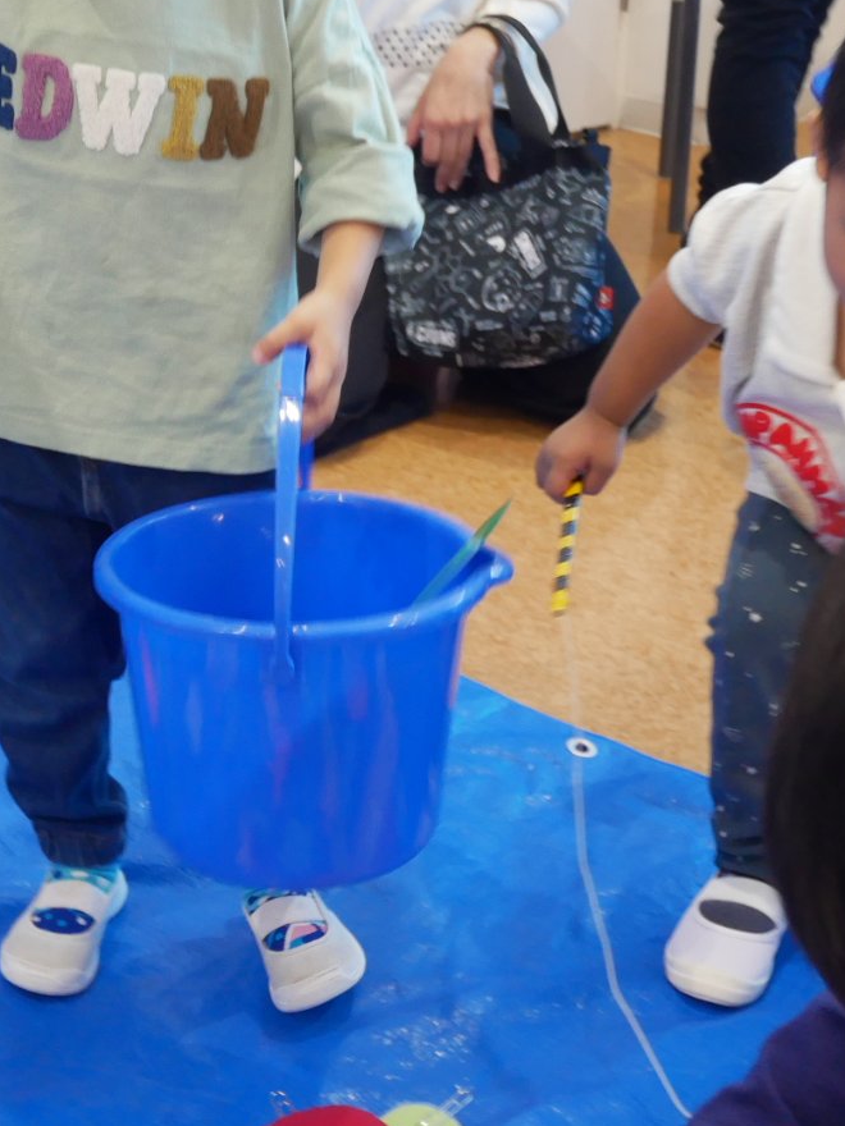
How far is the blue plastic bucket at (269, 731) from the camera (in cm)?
108.6
